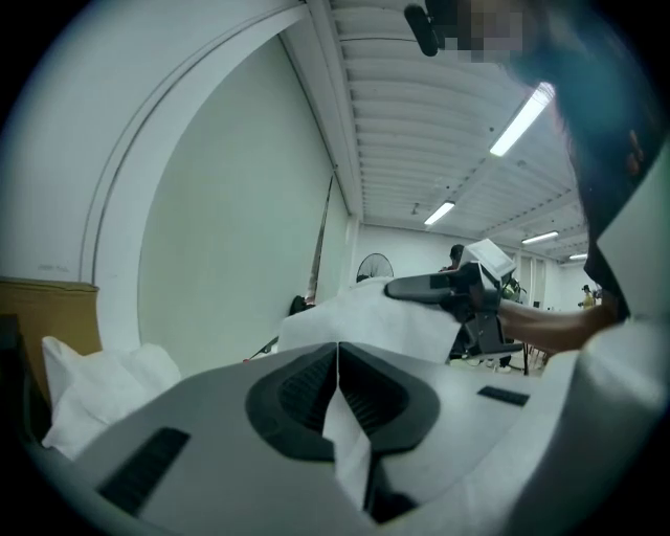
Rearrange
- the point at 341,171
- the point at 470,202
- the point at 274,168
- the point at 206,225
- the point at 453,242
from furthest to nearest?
1. the point at 453,242
2. the point at 470,202
3. the point at 341,171
4. the point at 274,168
5. the point at 206,225

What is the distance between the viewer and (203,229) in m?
0.48

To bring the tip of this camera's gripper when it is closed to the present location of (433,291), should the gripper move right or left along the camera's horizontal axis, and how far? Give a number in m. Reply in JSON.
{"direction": "right", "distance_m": 0.106}

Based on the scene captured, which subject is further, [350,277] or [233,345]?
[350,277]

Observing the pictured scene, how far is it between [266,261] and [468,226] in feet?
16.65

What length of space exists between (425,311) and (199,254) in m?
0.69

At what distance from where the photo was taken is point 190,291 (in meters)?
0.44

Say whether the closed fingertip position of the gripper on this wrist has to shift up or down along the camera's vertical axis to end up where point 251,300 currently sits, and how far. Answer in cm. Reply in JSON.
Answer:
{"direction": "down", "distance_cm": 14.8}

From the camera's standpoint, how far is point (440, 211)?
2621 mm

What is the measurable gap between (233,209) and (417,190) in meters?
3.17

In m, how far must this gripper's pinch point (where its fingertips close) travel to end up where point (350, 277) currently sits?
3.75

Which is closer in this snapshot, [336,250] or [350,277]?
[336,250]

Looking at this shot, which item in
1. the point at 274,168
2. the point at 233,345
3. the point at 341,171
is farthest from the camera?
the point at 341,171

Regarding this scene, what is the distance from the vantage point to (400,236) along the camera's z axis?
171.08 inches

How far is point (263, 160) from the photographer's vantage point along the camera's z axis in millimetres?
742

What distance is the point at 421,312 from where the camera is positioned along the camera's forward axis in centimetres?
15.7

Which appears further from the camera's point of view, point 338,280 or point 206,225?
point 338,280

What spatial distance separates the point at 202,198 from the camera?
448 mm

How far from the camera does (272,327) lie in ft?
3.70

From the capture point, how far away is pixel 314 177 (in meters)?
1.49

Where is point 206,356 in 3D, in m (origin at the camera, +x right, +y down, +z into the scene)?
(-0.538, 0.378, 0.499)

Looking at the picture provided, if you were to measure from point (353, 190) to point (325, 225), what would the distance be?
1171 mm

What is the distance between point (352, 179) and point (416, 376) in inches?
109.64

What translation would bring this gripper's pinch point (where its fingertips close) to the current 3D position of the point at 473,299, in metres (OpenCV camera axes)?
(0.158, -0.013, 0.042)

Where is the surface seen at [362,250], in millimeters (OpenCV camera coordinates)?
(762, -439, 4344)

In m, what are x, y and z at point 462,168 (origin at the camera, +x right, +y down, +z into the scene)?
(1.924, -1.497, 1.780)

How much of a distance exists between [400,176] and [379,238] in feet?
6.95
